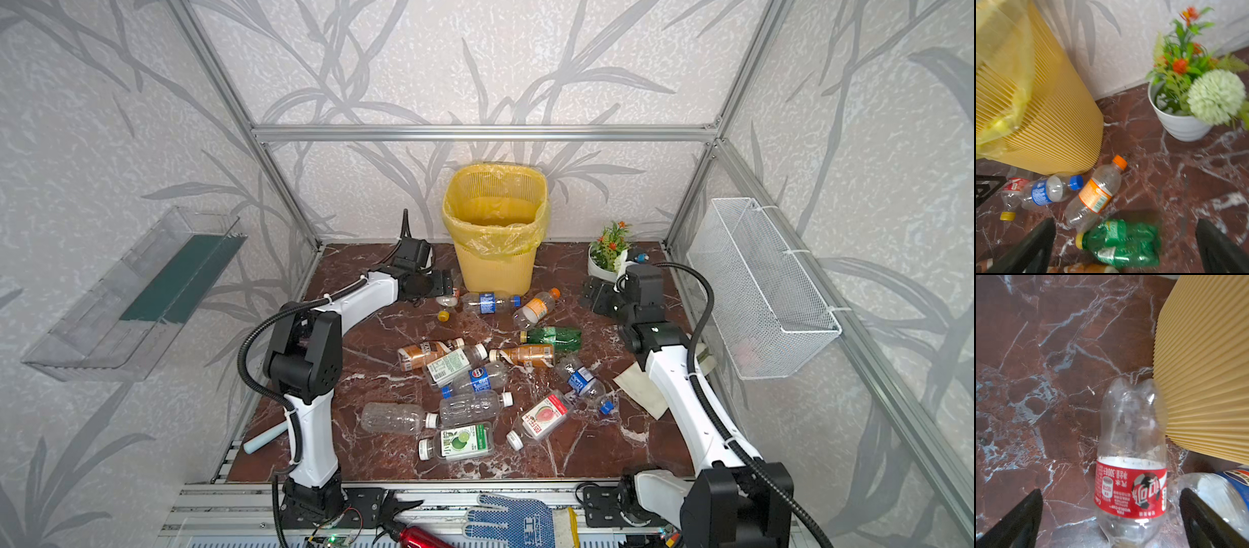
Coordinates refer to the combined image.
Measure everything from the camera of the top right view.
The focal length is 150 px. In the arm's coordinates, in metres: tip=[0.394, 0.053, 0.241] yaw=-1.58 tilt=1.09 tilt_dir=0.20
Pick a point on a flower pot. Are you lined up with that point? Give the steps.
Flower pot: at (1179, 123)
Spot straight below the gripper: (1169, 238)
Error right in the picture ≈ 0.055 m
Error up in the picture ≈ 0.146 m
Picture right, in the arm's axes = (cos(yaw), sin(yaw)) = (cos(-1.58), sin(-1.58)) = (-0.009, -1.000)
Picture up, in the arm's axes = (-sin(yaw), cos(yaw)) = (1.000, -0.009)
Move = error right · picture right + error up · picture up = 0.055 · (-0.009, -1.000) + 0.146 · (1.000, -0.009) = (0.146, -0.056) m
New position = tip + move = (0.394, 0.053) + (0.146, -0.056) = (0.540, -0.003) m
Distance to move = √(0.146² + (-0.056)²) = 0.156 m
Lined up (within 0.02 m)? 0.156 ≥ 0.02, so no
